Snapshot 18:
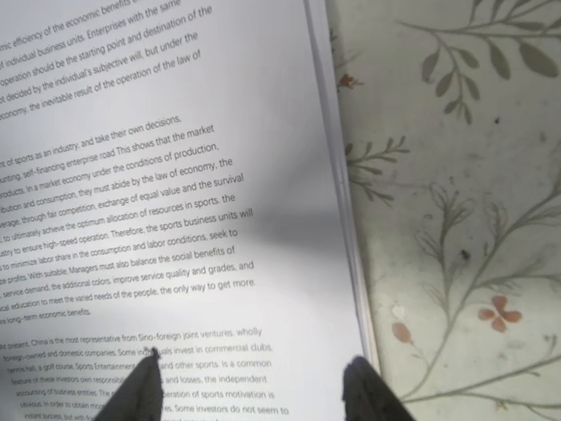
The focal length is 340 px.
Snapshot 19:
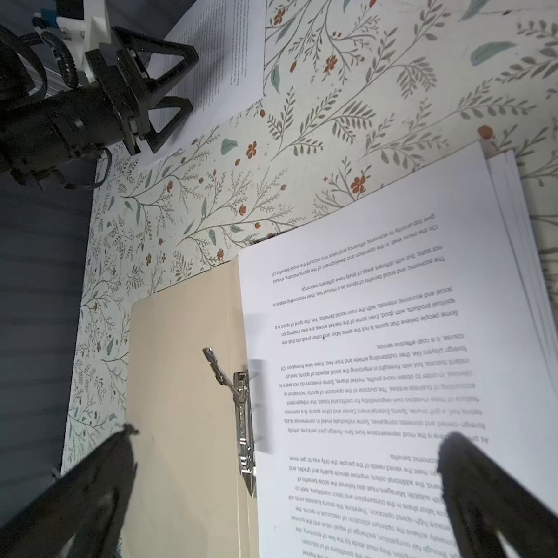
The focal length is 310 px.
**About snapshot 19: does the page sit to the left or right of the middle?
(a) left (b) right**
(b)

